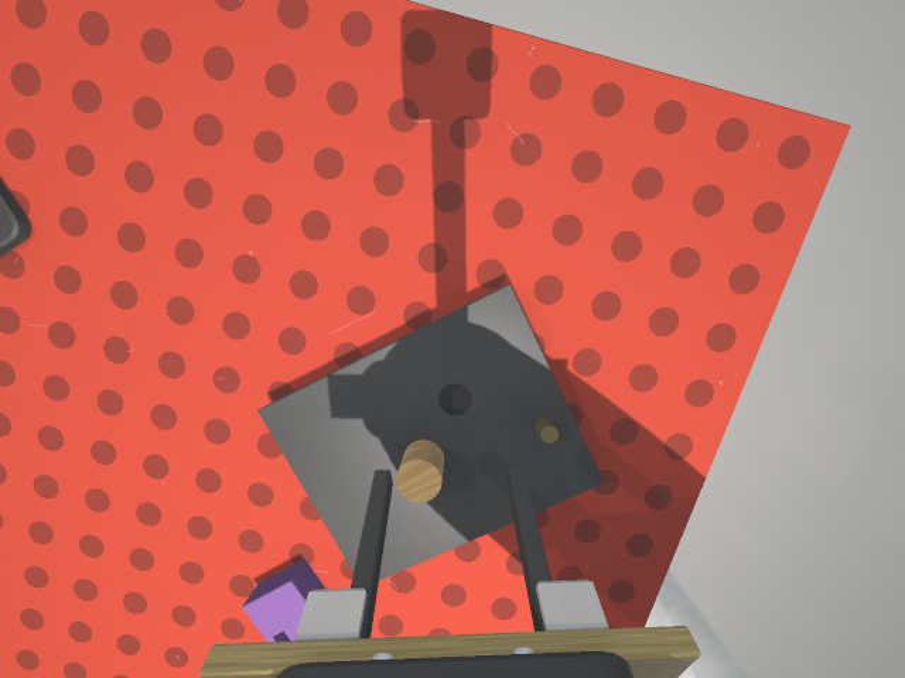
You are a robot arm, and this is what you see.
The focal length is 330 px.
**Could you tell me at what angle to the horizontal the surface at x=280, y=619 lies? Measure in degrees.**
approximately 0°

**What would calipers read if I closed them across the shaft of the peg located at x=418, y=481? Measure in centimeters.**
approximately 2.4 cm

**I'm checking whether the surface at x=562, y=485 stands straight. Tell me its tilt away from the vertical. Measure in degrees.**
approximately 90°

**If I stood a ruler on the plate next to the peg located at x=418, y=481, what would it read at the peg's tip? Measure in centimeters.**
approximately 2.4 cm

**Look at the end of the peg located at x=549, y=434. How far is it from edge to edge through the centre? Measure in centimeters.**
approximately 1.0 cm

